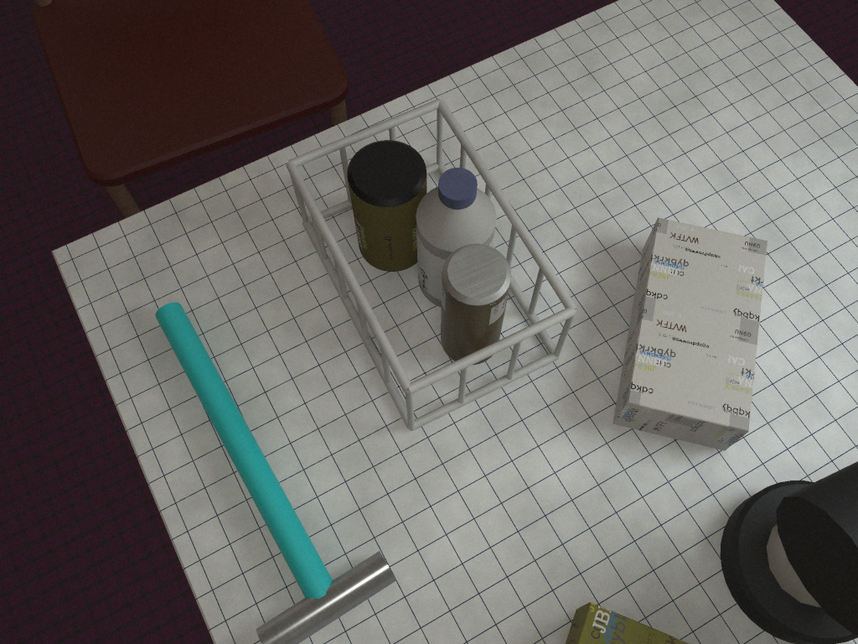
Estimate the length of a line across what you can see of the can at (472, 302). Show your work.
Actual size ≈ 4.9 cm
Edges: (442, 302), (505, 303)
Size in pixels = √((505 - 442)² + (303 - 302)²) = 63 px
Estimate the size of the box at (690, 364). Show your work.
Actual size ≈ 18.6 cm
Edges: (678, 438), (714, 230)
Size in pixels = √((714 - 678)² + (438 - 230)²) = 211 px
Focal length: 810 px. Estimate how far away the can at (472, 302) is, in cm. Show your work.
Depth = focal length · actual size / size in pixels = 810 · 4.9 / 63 = 63.0 cm
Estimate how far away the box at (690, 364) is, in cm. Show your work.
Depth = focal length · actual size / size in pixels = 810 · 18.6 / 211 = 71.4 cm
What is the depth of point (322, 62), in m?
1.328
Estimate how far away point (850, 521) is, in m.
0.480
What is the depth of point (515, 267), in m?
0.770
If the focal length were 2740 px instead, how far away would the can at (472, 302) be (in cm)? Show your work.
Depth = focal length · actual size / size in pixels = 2740 · 4.9 / 63 = 213.1 cm
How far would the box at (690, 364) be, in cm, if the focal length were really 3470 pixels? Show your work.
Depth = focal length · actual size / size in pixels = 3470 · 18.6 / 211 = 305.9 cm
